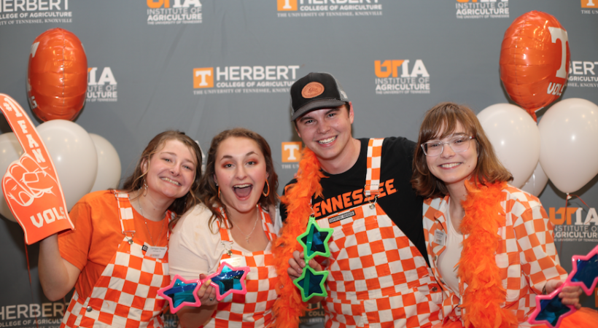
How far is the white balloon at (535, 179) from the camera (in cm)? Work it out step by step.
Edge pixels: (539, 163), (522, 189)
Real size: about 21.8 cm
Size in pixels = sqrt((539 - 522)^2 + (189 - 163)^2) = 31 px
Focal length: about 350 px
Distance from the camera = focal length * real size / size in pixels = 350 * 21.8 / 31 = 246.1 cm
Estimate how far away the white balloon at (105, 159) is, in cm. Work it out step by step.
Edge pixels: (93, 133), (95, 191)
Real size: about 38.8 cm
Size in pixels = sqrt((95 - 93)^2 + (191 - 133)^2) = 58 px
Distance from the camera = focal length * real size / size in pixels = 350 * 38.8 / 58 = 234.1 cm
